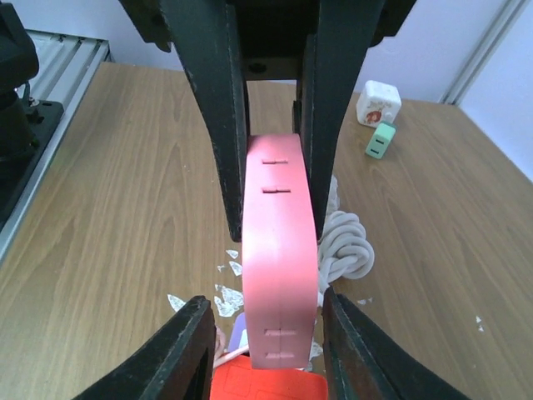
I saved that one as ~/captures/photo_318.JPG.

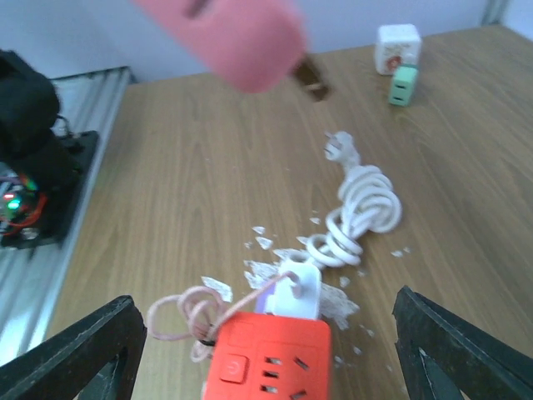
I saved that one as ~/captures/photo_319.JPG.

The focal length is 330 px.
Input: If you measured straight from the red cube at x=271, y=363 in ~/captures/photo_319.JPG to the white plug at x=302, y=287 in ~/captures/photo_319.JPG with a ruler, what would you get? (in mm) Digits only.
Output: 56
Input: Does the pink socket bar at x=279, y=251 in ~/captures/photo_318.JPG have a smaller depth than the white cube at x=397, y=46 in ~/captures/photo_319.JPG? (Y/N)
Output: Y
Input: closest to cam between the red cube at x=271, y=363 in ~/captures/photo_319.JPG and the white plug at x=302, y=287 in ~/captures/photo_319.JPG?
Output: red cube
